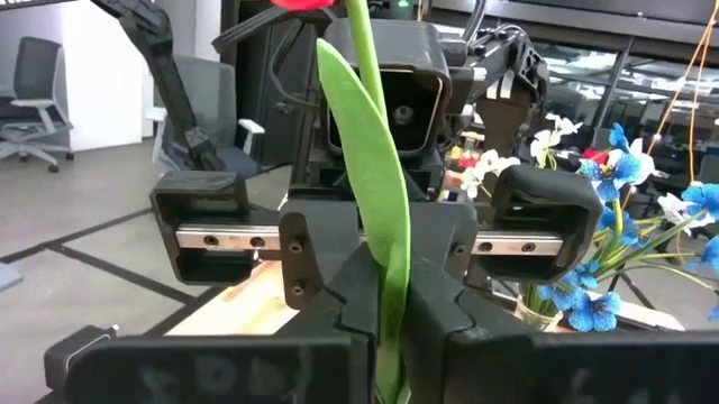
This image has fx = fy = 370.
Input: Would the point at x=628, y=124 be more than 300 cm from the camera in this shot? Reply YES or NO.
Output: YES
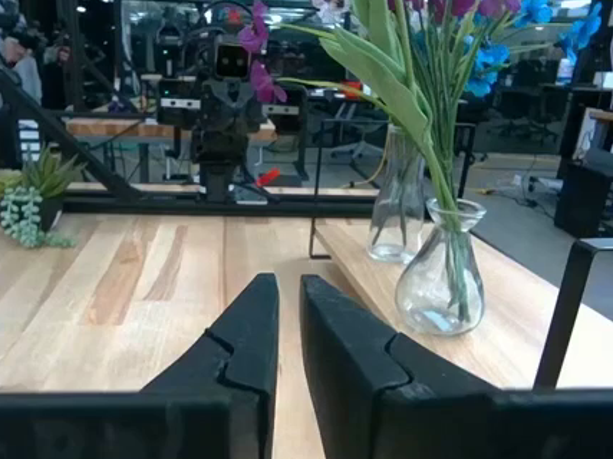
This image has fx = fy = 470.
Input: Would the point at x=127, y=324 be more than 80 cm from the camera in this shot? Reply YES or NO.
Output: NO
